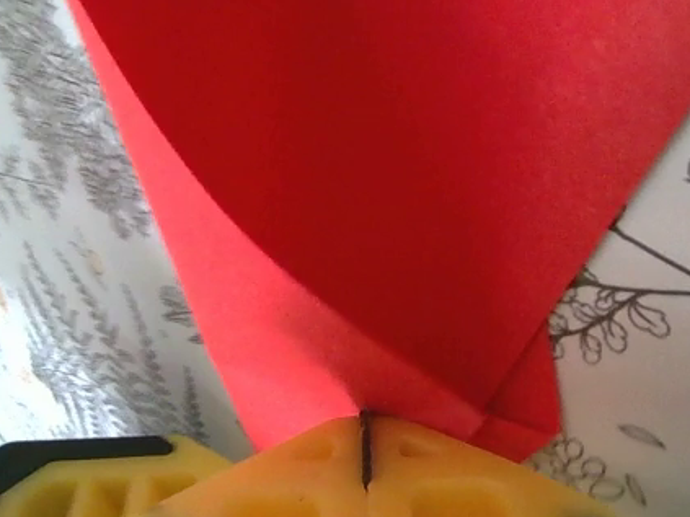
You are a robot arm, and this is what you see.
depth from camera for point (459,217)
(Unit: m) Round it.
0.07 m
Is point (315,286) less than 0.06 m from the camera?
no
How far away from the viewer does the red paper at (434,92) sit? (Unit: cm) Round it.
7 cm
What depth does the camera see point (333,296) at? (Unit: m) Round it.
0.09 m
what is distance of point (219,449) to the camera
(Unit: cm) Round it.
16 cm
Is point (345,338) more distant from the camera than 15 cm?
no
